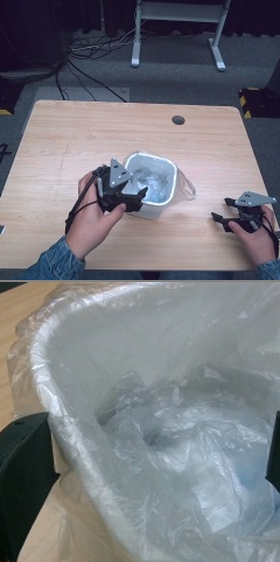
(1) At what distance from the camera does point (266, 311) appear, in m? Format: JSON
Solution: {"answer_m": 0.188}
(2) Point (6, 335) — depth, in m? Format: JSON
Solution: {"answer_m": 0.394}
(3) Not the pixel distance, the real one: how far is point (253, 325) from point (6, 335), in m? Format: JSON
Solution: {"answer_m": 0.323}
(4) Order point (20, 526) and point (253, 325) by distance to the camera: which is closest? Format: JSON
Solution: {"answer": "point (20, 526)"}
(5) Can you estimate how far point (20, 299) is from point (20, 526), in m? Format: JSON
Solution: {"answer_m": 0.450}
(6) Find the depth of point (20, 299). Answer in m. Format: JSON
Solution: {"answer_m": 0.447}
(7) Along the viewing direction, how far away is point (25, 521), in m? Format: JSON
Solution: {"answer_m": 0.079}
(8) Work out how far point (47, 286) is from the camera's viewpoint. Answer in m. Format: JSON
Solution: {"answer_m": 0.467}
